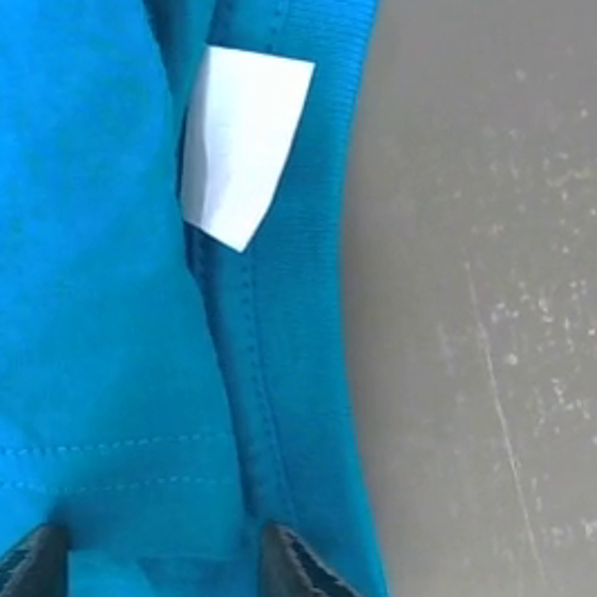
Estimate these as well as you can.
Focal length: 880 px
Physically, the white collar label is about 3 centimeters in length.
